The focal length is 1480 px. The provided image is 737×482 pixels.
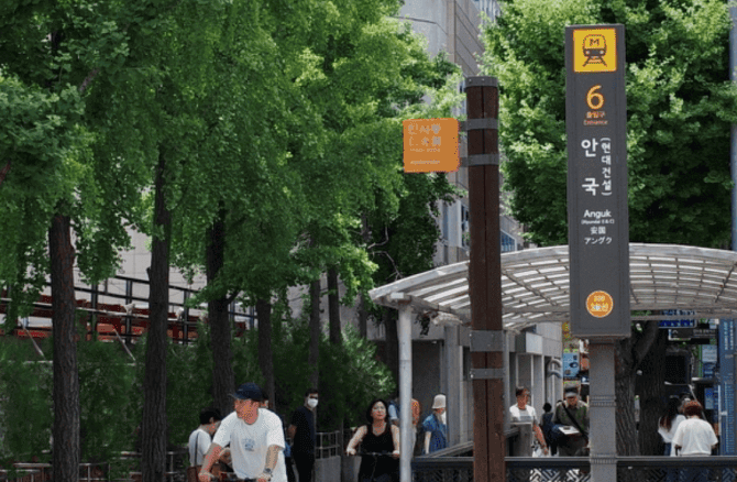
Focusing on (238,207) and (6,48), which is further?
(238,207)

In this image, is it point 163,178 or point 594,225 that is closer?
point 594,225

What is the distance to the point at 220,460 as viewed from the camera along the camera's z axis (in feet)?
43.5

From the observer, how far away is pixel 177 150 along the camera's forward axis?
17.0 meters

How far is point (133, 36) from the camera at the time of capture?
46.1 feet

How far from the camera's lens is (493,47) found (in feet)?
96.9

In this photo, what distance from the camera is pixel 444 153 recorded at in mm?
11821

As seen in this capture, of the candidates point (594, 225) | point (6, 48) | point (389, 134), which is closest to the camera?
point (594, 225)

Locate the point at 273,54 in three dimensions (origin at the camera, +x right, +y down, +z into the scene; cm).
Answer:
(-113, -221, 1748)

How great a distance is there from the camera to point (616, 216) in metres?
11.4

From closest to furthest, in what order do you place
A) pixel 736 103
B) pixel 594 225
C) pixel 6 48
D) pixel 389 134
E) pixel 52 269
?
1. pixel 594 225
2. pixel 6 48
3. pixel 52 269
4. pixel 389 134
5. pixel 736 103

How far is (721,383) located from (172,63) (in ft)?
52.9

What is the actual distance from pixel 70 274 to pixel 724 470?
305 inches

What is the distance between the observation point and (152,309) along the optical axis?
766 inches

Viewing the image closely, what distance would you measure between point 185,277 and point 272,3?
11758mm

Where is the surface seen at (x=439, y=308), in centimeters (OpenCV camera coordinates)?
(75, 71, 1561)

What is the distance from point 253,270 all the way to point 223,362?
205cm

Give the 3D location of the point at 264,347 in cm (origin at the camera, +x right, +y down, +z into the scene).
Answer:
(-184, 187, 2622)

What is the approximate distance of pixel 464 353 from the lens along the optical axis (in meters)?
55.6

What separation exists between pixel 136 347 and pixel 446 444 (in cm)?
817

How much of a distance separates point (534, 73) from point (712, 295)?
1215cm

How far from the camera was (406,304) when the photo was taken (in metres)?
14.4

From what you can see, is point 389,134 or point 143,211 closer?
point 143,211
